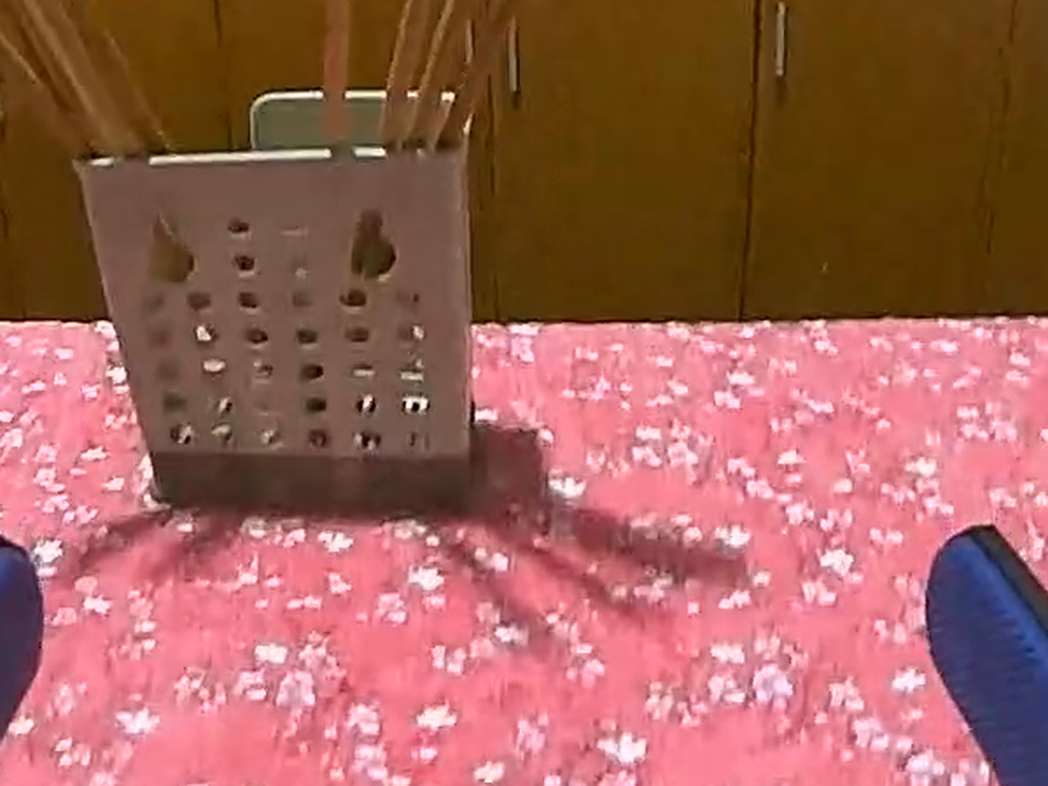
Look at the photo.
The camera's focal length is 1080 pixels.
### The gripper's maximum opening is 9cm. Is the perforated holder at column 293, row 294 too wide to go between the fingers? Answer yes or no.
Yes

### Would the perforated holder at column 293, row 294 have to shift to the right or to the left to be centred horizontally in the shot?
Right

